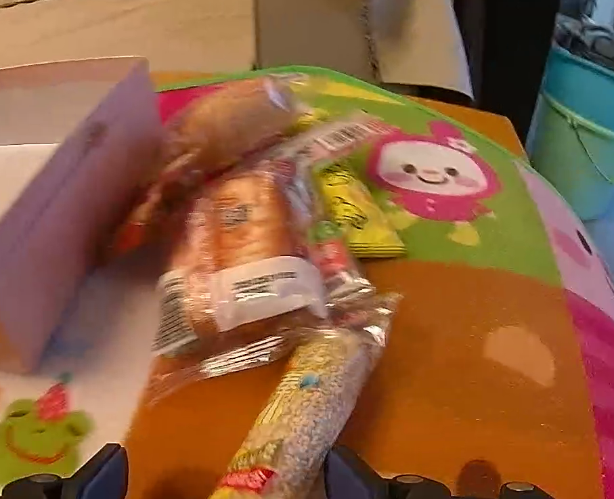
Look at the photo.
The yellow packet located at (x=358, y=216) has a depth from the camera of 10.2 in.
The box located at (x=54, y=195) has a depth from the camera of 7.9 in.
The mat located at (x=452, y=351) has a depth from the camera of 8.3 in.
